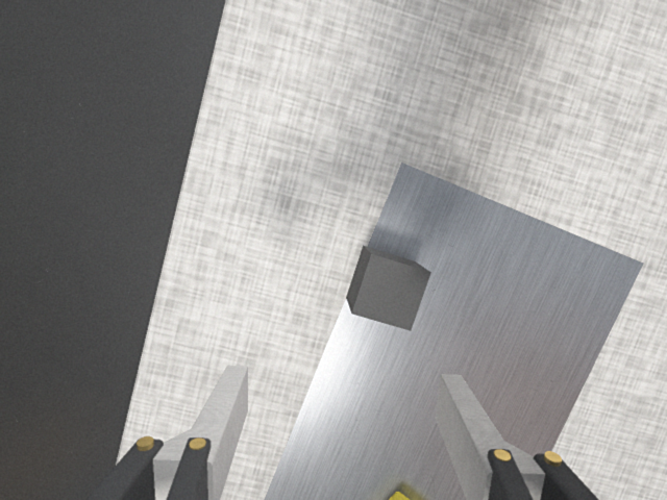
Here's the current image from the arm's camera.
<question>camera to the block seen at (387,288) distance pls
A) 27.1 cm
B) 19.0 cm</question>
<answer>A</answer>
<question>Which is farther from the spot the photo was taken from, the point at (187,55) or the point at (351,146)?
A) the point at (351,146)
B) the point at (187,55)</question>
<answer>B</answer>
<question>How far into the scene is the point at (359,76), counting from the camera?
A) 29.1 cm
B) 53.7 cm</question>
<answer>A</answer>
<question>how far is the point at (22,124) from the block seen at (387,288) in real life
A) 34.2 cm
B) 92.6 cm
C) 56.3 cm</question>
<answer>B</answer>
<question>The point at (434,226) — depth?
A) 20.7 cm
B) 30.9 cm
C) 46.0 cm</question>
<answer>B</answer>
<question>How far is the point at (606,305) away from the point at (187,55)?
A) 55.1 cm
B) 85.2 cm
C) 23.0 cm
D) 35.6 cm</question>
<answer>B</answer>
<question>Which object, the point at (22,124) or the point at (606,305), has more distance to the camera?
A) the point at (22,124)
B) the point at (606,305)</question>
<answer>A</answer>
